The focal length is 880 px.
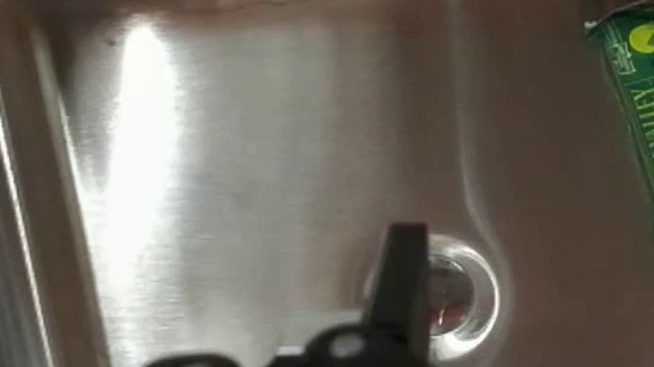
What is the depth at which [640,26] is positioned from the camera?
0.369 meters

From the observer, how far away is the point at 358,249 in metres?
0.432

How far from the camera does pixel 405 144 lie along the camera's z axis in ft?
1.355

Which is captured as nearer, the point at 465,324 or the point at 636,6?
the point at 636,6

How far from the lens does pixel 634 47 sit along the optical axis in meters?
0.371

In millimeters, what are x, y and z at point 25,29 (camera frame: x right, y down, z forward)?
(-124, -66, 401)

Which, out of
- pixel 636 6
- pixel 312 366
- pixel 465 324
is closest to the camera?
pixel 312 366

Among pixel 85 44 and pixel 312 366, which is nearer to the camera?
pixel 312 366

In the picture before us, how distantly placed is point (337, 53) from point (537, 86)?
0.305 feet

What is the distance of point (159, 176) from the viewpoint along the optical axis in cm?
43.4

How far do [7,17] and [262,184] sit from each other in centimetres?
12.7

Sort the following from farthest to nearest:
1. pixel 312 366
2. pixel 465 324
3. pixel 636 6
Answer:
pixel 465 324 > pixel 636 6 > pixel 312 366

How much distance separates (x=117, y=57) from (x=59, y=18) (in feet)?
0.094

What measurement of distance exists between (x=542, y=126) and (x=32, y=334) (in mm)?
248

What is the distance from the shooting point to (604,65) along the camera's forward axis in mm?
384

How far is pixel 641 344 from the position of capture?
0.417m

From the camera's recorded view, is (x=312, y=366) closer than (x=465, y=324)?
Yes

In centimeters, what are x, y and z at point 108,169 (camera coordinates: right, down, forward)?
(-9.7, -0.7, 43.0)

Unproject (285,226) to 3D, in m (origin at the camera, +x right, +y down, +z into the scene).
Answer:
(-0.018, 0.021, 0.436)

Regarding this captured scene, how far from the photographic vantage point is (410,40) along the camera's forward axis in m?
0.399

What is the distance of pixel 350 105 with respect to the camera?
41.3cm

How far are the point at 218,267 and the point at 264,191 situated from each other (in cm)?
4.5

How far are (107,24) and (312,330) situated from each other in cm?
17.3
